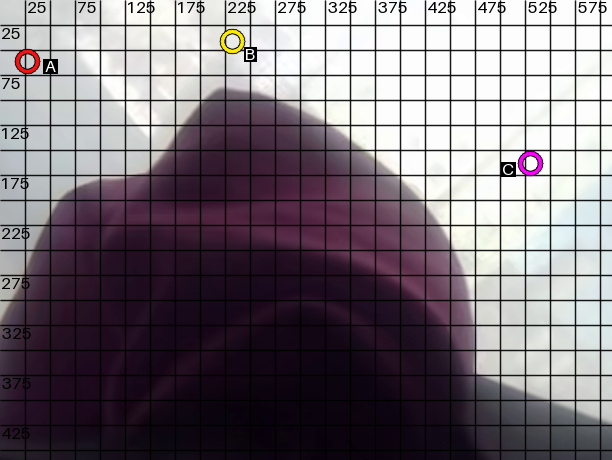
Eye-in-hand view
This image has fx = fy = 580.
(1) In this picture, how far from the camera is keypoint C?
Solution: approximately 15.9 in
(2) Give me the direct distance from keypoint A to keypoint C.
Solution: approximately 15.8 in
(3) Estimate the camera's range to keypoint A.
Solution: approximately 16.1 in
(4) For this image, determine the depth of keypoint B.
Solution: approximately 15.6 in
